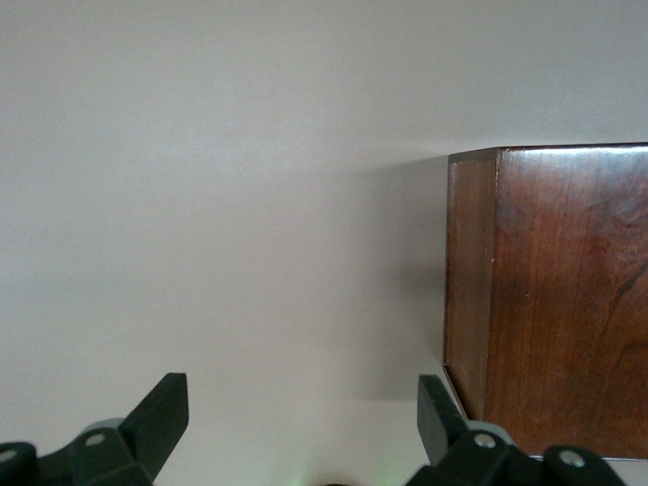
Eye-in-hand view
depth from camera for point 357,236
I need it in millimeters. about 623 mm
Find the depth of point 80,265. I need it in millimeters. about 668 mm
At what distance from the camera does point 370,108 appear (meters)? about 0.586 m
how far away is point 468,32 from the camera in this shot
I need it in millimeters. about 556 mm
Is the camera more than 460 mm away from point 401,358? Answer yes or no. yes
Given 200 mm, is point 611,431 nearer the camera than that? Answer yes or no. no
